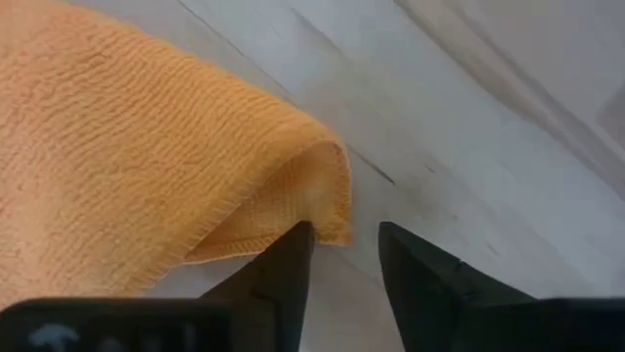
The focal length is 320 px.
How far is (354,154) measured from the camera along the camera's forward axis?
0.104 m

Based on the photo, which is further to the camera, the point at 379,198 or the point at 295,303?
the point at 379,198

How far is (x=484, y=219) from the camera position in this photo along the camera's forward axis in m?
0.111

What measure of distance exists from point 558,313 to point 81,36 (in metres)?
0.121

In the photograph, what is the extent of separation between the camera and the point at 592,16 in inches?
4.12

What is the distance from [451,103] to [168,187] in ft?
0.306

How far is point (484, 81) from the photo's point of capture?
0.105 m

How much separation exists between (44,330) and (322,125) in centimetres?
7.9

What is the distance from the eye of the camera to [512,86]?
106 millimetres

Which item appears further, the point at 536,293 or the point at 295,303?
the point at 536,293

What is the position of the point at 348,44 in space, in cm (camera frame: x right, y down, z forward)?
(1.1, -4.1, 10.0)

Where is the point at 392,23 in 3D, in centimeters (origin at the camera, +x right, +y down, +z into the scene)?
(2.5, -4.8, 10.0)

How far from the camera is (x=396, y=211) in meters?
0.108

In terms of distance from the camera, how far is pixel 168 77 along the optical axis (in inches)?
3.64

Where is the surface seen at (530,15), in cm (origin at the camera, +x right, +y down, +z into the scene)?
(7.1, -5.3, 10.3)

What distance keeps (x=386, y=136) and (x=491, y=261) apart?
0.060 meters

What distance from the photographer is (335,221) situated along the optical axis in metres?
0.103

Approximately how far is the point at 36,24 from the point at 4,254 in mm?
68

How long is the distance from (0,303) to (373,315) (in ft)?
0.392

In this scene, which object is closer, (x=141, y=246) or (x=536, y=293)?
(x=141, y=246)

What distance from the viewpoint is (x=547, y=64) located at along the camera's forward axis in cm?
10.6
